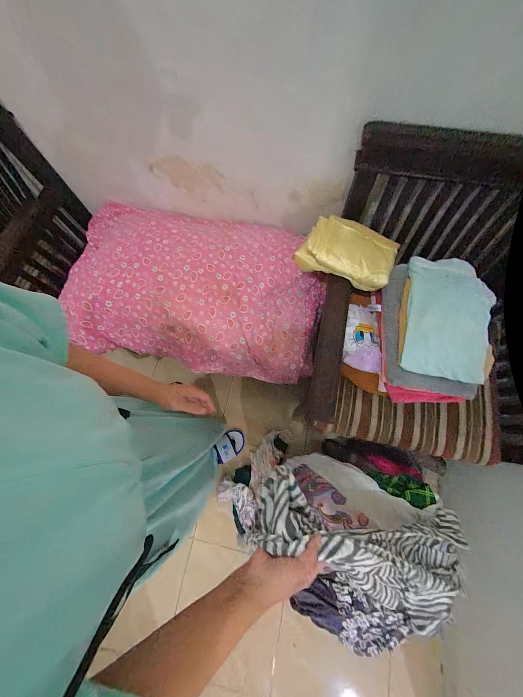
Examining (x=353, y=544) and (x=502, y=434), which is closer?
(x=353, y=544)

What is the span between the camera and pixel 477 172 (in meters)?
0.554

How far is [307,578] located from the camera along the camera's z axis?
0.320 m

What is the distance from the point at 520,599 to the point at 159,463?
3.847 feet

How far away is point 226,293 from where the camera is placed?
68.6cm

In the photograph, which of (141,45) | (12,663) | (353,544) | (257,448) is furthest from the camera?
(257,448)

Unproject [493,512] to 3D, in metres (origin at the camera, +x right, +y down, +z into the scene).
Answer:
(0.917, 0.646, 0.938)

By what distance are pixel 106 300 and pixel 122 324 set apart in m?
0.080

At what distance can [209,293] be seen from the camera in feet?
2.247

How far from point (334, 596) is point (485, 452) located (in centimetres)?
54.3

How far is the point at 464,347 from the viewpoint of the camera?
0.535 meters

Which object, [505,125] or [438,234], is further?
[438,234]

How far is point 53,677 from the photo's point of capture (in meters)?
0.129

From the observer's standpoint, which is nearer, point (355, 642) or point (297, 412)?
point (355, 642)

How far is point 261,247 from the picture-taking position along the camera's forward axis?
729 mm

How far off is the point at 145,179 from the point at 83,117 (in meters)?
0.201

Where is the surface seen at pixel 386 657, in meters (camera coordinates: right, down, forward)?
(0.431, 1.065, 0.818)

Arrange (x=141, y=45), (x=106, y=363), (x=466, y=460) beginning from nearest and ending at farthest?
(x=106, y=363) → (x=141, y=45) → (x=466, y=460)

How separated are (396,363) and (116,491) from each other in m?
0.598

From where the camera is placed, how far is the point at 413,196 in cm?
62.6

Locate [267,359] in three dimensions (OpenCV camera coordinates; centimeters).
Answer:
(2.0, 3.4, 74.9)

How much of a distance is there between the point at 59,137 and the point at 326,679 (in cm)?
204.8

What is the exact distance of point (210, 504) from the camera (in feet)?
3.285
